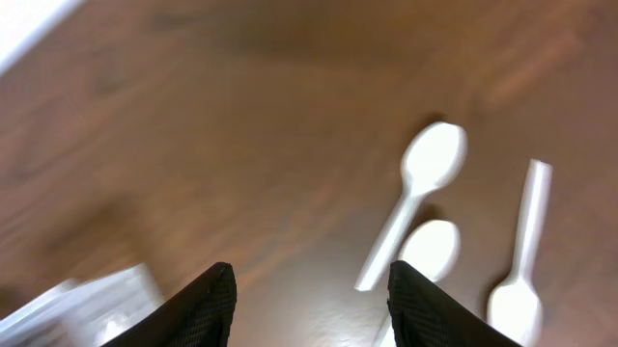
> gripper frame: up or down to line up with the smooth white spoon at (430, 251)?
Down
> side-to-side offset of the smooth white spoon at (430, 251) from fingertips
Right by 11.1 centimetres
